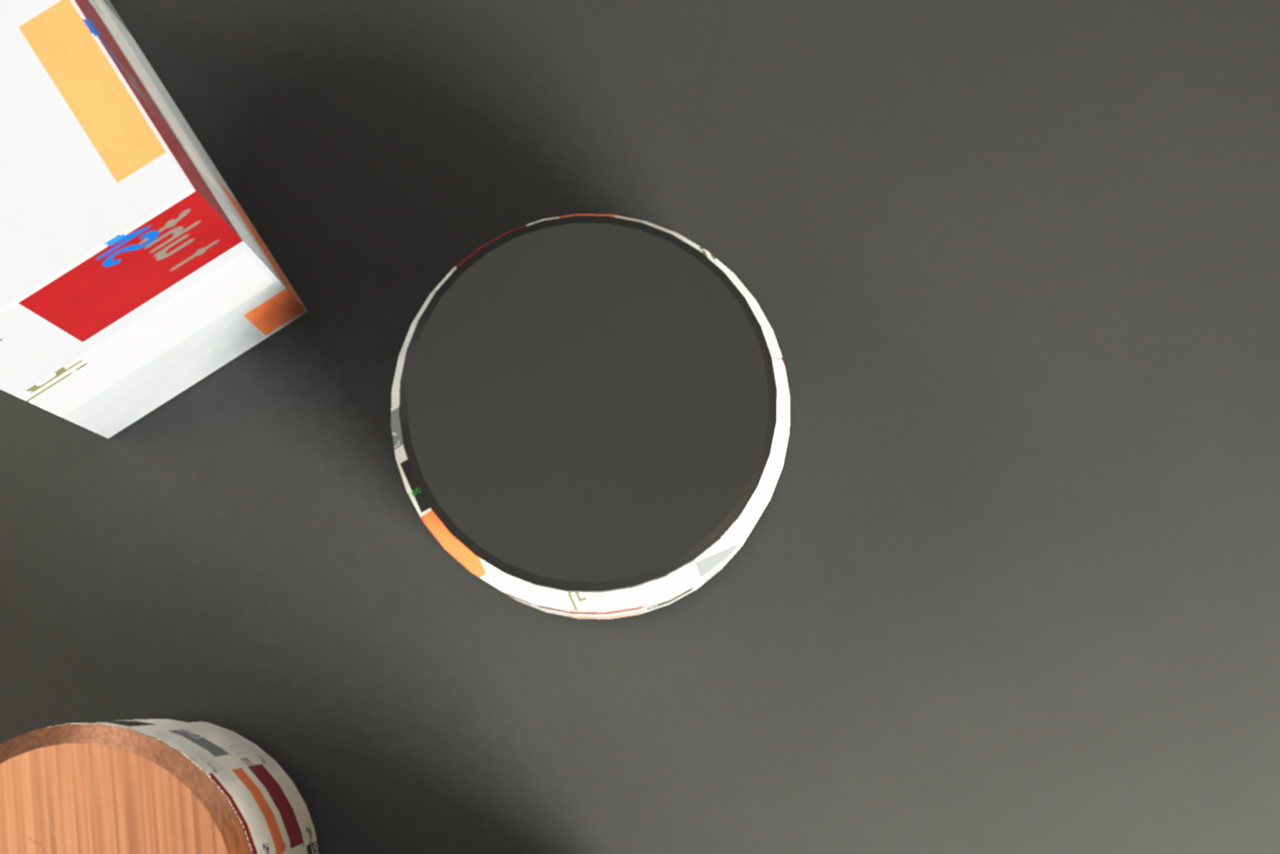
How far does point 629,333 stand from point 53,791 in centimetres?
15.4

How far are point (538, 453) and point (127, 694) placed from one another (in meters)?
0.151

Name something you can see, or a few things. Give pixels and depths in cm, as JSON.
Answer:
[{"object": "jar", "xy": [590, 414], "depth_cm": 57.4}]

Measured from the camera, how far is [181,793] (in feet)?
1.809

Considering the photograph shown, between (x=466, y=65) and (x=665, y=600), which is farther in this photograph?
(x=466, y=65)

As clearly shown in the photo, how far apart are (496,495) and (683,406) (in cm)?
4.4

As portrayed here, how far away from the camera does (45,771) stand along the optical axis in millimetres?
552

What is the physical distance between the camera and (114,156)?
0.509m

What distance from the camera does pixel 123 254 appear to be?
520 mm

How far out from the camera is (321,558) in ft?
2.186

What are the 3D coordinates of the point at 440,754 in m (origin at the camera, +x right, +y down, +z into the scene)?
(-0.049, 0.081, 0.661)

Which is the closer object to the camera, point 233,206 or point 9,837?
point 9,837

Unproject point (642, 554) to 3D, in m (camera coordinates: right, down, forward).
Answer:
(0.001, 0.027, 0.571)

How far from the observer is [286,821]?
24.22 inches

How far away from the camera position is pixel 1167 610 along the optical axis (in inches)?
26.13

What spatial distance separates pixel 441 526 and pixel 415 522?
0.078 meters

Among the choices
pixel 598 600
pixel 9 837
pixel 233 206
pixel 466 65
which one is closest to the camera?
pixel 9 837

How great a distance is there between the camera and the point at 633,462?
0.573 metres
